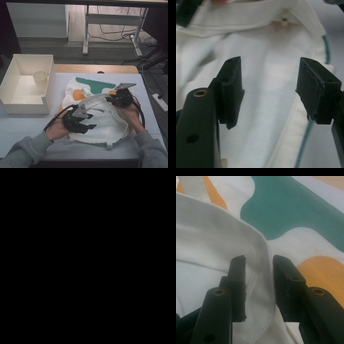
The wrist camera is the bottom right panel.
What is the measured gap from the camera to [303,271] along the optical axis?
0.151 m

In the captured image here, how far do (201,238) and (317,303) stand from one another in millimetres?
117

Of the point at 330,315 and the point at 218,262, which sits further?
the point at 218,262

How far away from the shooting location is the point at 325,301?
0.216 ft

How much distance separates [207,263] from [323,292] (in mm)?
100

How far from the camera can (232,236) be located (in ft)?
0.449

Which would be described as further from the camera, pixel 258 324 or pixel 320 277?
pixel 320 277

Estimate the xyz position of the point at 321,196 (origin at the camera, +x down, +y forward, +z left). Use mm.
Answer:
(-100, 250, -97)

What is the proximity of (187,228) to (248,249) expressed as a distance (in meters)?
0.061

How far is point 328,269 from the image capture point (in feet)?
0.519

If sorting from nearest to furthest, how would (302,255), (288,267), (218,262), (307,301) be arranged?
(307,301), (288,267), (218,262), (302,255)

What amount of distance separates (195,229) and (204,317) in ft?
0.345

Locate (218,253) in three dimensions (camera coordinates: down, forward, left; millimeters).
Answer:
(-6, 141, 40)

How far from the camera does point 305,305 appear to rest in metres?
0.070

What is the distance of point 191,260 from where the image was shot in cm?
13.5

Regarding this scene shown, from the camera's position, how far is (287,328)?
0.102 m

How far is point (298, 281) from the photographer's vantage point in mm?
76

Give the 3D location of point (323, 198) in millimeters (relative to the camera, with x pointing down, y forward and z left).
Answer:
(-97, 247, -98)

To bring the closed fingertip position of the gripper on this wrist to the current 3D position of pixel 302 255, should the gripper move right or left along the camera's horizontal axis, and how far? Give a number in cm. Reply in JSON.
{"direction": "right", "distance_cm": 4.6}

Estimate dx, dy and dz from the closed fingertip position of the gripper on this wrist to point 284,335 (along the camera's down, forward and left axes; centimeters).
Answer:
(4.2, -1.1, -1.8)

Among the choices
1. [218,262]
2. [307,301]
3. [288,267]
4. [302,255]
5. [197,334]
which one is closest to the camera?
[197,334]

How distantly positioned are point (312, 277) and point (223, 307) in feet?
0.355

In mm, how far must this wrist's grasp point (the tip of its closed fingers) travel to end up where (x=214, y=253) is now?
52

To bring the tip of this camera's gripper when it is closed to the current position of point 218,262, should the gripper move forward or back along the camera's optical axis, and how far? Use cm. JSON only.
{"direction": "forward", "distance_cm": 2.5}

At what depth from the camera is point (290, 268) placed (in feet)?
0.289

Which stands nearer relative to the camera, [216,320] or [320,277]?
[216,320]
